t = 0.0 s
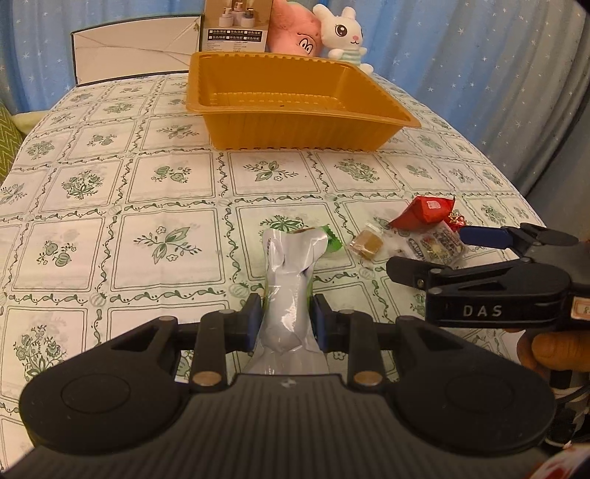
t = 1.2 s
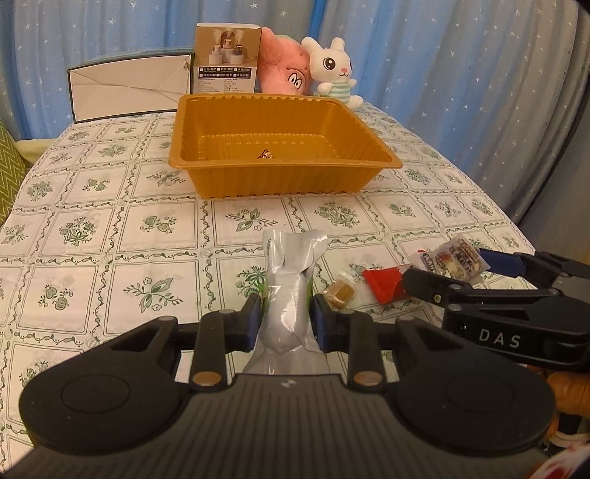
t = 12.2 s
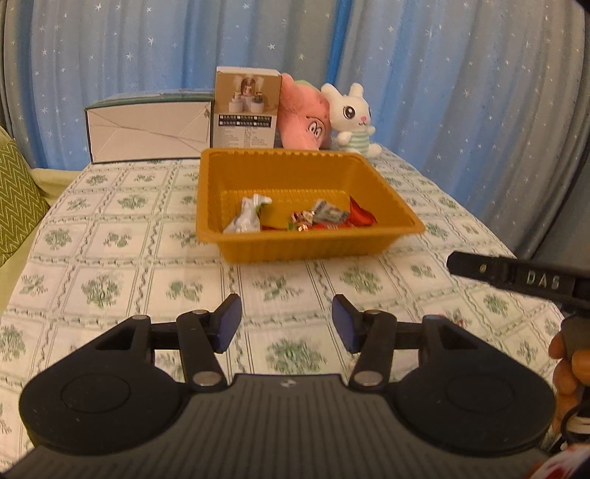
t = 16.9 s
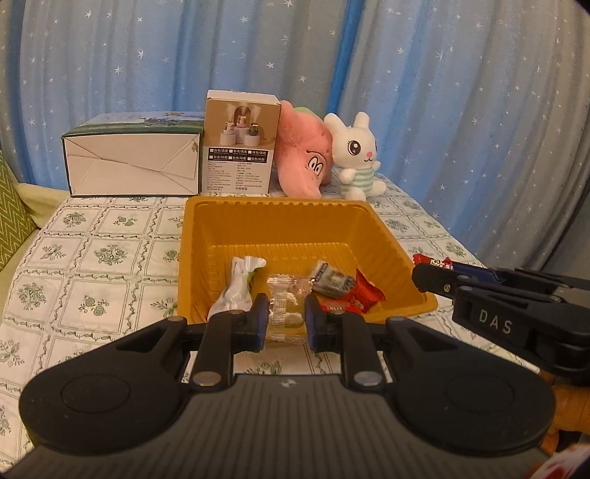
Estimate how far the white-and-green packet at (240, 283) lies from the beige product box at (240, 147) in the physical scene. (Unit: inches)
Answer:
11.0
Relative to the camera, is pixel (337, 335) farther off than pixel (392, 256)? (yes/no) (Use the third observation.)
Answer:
No.
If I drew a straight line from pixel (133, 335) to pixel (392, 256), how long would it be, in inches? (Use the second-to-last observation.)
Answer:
13.8
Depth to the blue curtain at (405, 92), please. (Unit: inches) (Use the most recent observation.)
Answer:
26.9
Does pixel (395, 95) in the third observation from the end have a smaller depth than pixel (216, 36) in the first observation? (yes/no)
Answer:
No.
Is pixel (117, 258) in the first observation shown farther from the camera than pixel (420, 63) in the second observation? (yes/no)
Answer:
No.
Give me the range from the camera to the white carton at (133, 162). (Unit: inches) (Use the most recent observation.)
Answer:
16.6
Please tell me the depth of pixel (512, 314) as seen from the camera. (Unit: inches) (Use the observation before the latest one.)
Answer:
11.3
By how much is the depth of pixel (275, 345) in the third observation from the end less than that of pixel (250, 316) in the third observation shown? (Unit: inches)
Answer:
5.3
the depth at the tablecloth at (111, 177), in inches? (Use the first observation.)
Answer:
9.2
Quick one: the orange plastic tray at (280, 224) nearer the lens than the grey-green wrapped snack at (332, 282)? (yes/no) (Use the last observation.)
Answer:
No.
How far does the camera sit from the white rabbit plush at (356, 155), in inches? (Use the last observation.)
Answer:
20.3
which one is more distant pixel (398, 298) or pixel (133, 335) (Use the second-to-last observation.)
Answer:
pixel (398, 298)
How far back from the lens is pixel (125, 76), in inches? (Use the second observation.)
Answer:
16.1
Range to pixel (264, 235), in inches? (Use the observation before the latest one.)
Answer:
10.6
